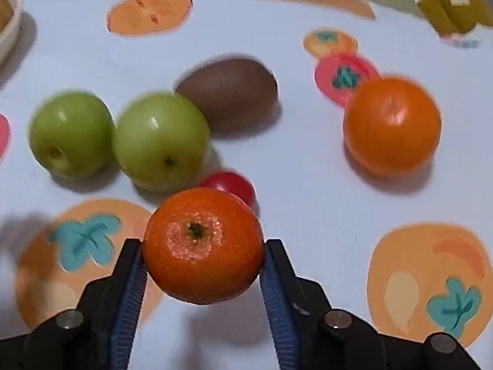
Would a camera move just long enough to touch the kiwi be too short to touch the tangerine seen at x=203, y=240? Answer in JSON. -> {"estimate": "no"}
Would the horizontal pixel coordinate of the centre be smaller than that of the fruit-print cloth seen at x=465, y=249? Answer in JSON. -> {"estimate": "yes"}
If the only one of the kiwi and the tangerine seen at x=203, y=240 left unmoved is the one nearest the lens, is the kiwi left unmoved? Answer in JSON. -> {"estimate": "no"}
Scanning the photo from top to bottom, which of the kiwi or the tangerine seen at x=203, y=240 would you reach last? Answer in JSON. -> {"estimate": "the tangerine"}
